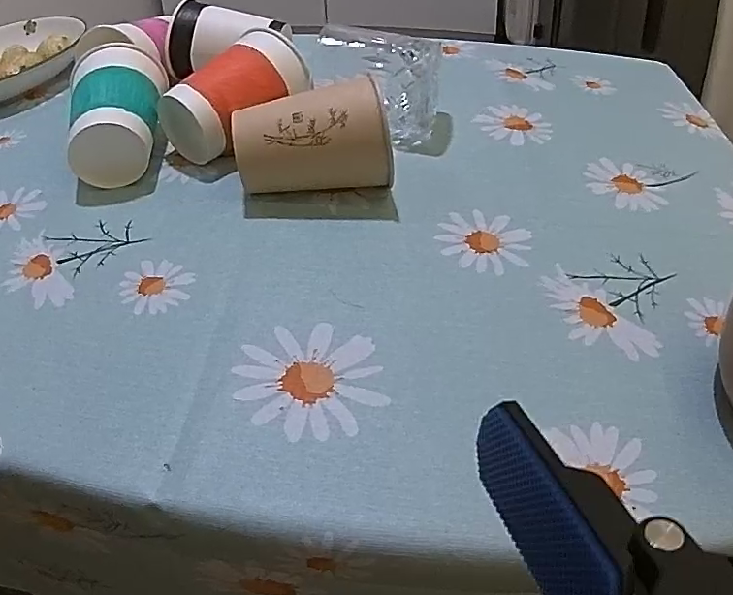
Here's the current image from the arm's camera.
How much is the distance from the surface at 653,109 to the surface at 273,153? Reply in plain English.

As the crow flies, the surface at 653,109 to the surface at 273,153 is 35.6 cm.

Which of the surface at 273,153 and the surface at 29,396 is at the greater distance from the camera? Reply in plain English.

Comparing the surface at 273,153 with the surface at 29,396, the object at greater depth is the surface at 273,153.

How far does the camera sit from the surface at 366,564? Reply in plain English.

The distance from the camera to the surface at 366,564 is 21.0 cm.

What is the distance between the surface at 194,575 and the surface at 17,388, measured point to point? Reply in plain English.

Straight-line distance, the surface at 194,575 to the surface at 17,388: 12.2 cm.

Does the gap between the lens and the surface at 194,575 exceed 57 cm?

no

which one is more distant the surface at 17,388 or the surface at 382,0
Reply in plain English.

Depth comparison of the surface at 17,388 and the surface at 382,0: the farther is the surface at 382,0.

